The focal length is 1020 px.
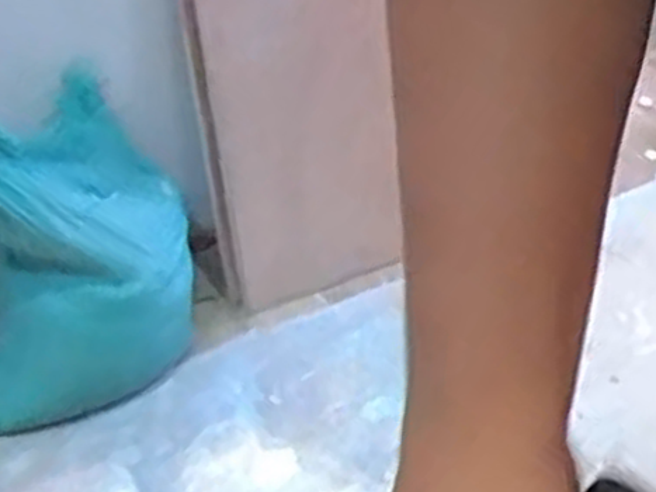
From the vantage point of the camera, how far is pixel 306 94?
1176 mm

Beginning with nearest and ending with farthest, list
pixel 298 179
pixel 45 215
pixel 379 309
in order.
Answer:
pixel 45 215 < pixel 298 179 < pixel 379 309

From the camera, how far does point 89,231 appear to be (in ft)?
3.69

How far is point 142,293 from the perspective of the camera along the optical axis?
1.17 m

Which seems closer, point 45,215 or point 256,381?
point 45,215

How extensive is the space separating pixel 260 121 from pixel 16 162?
0.28 meters

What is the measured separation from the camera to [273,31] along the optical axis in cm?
114.1

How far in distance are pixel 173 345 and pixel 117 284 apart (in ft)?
0.42

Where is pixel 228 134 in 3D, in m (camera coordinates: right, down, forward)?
(-0.114, -0.128, 1.178)

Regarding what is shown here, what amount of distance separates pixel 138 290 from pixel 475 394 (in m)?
0.91

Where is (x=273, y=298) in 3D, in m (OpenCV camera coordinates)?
(-0.071, 0.068, 1.327)

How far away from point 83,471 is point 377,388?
360mm

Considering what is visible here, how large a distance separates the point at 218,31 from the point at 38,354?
41.2cm

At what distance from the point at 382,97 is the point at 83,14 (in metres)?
0.35

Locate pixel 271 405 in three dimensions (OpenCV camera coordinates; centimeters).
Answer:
(-6.7, 19.1, 122.6)

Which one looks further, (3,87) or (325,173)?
(325,173)

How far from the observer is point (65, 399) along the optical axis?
1.17m

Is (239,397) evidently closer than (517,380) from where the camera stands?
No

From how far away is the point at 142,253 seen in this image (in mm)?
1174

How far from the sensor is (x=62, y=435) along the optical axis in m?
1.17

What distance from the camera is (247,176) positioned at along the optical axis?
47.05 inches

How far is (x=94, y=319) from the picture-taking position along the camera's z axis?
1.14 meters

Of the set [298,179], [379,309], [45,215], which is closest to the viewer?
[45,215]
